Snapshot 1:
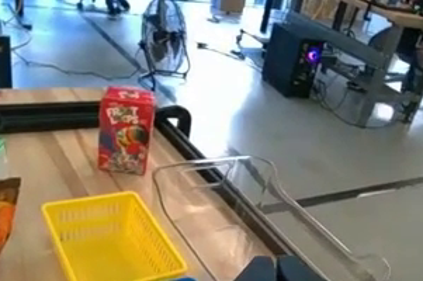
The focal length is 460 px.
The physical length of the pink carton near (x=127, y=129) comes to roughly 12.7 centimetres.
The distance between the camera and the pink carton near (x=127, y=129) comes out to 66.3 centimetres.
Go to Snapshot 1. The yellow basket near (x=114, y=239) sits 56.5 centimetres from the camera.
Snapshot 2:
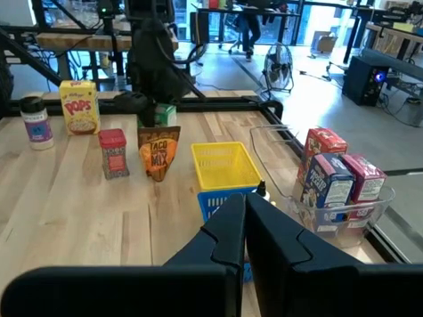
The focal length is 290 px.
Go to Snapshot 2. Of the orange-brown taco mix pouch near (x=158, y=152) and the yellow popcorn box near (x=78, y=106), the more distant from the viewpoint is the yellow popcorn box.
